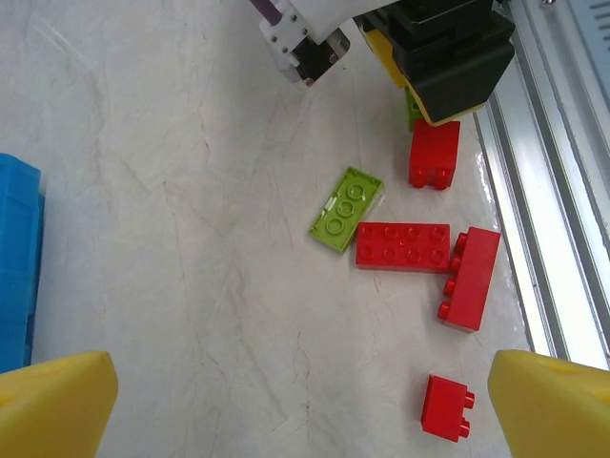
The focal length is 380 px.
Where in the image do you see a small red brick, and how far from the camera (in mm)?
(446, 407), 214 mm

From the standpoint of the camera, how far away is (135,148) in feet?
1.250

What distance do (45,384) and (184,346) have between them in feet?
0.790

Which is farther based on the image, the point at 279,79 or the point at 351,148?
the point at 279,79

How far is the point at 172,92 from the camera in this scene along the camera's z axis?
1.290 feet

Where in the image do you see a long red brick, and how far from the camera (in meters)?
(402, 246), 0.262 meters

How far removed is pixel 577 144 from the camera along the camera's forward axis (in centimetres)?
27.2

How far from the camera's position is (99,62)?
0.440m

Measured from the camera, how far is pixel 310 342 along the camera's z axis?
276mm

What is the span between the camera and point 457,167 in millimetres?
289

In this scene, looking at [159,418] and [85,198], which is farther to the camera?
[85,198]

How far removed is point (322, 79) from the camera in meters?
0.348

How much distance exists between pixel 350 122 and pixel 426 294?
0.521ft

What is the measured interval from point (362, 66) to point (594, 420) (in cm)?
33.3

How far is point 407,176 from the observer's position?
0.297m

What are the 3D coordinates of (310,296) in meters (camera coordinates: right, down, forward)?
(0.008, 0.050, 0.287)

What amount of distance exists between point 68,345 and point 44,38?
0.406 metres

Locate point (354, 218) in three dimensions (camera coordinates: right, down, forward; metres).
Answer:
(0.042, -0.009, 0.289)

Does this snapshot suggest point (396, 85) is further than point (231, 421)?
Yes
